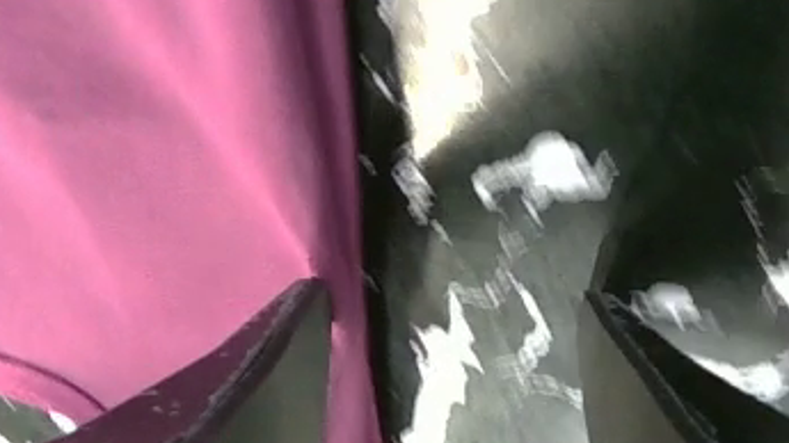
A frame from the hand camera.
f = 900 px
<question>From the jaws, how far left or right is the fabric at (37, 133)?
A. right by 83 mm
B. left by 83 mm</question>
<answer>B</answer>
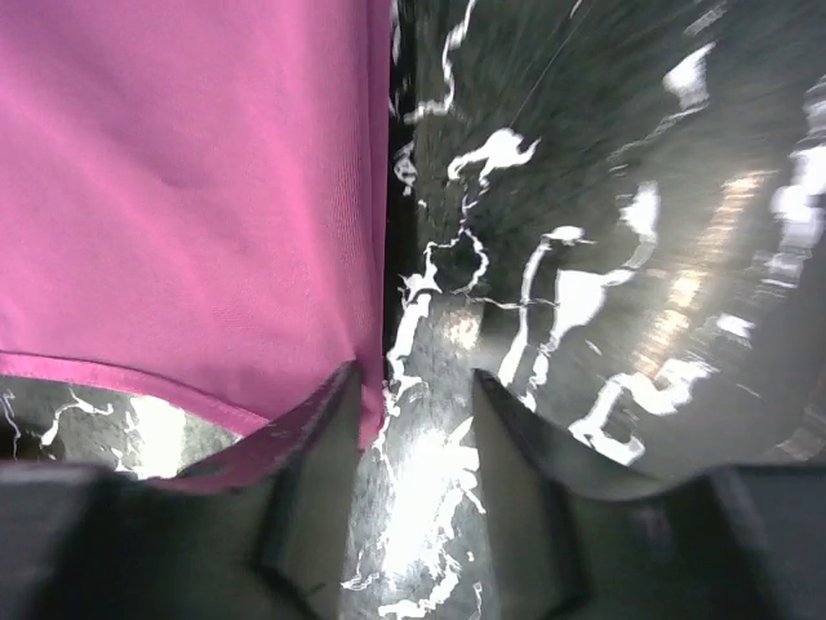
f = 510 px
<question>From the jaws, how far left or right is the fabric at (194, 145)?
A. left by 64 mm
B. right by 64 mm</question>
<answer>A</answer>
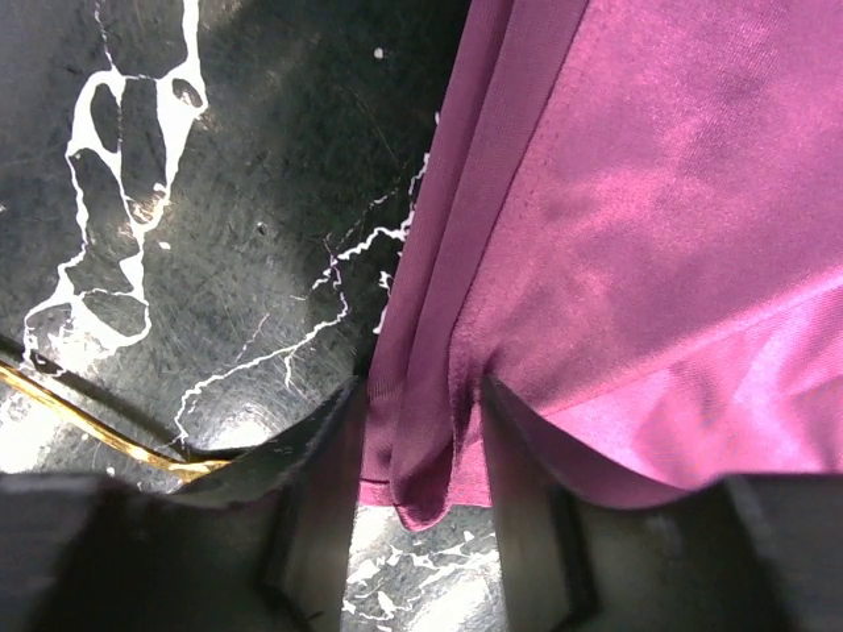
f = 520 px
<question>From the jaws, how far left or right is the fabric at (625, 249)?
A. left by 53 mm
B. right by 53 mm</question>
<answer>B</answer>
